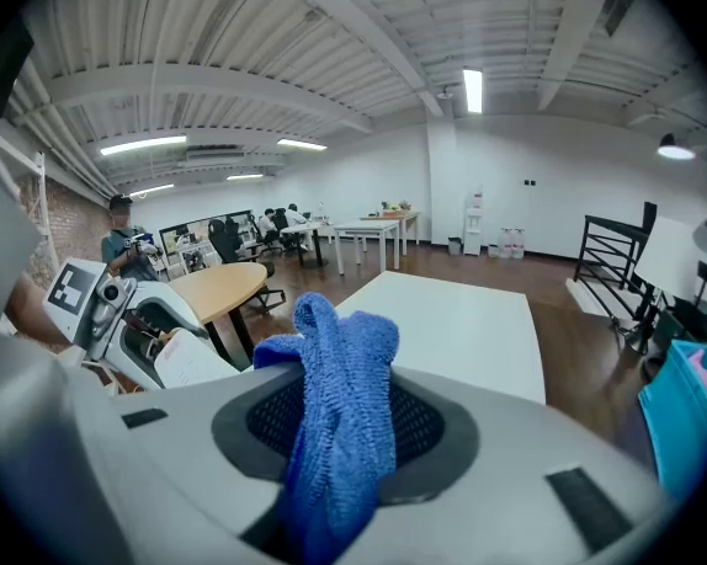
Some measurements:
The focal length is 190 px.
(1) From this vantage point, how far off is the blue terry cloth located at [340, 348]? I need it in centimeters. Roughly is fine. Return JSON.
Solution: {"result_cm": 8}
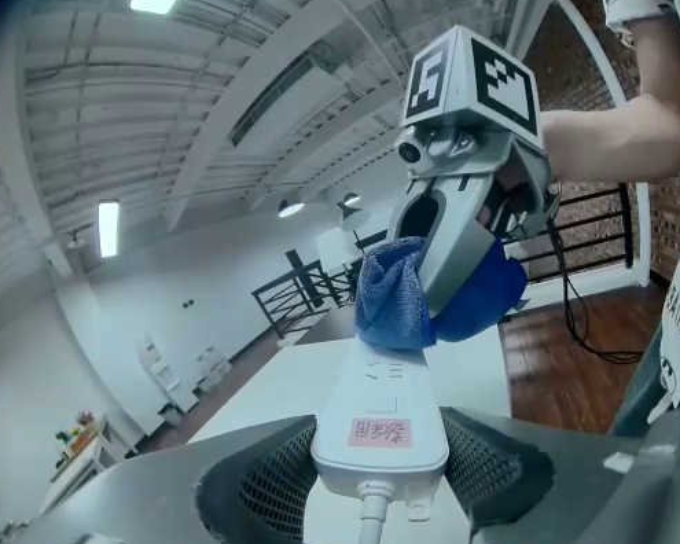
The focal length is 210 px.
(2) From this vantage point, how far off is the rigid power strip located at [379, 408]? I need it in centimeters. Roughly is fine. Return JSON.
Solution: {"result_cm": 9}
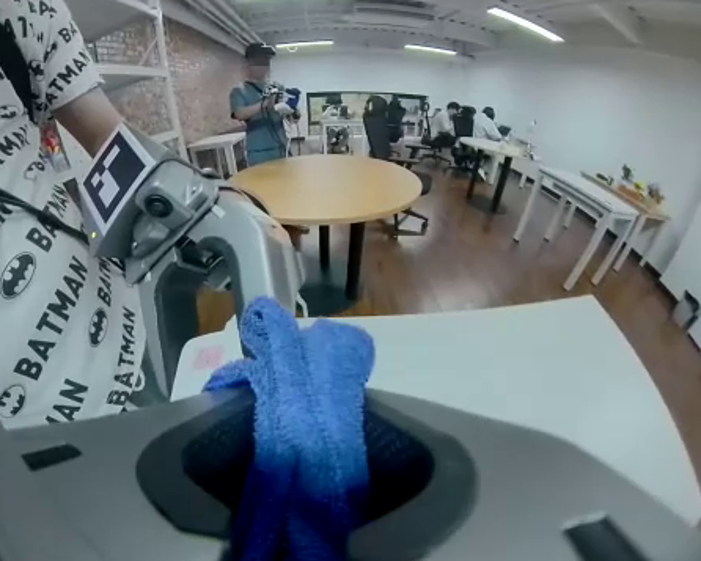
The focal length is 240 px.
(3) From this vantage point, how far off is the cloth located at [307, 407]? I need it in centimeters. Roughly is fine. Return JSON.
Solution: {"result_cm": 8}
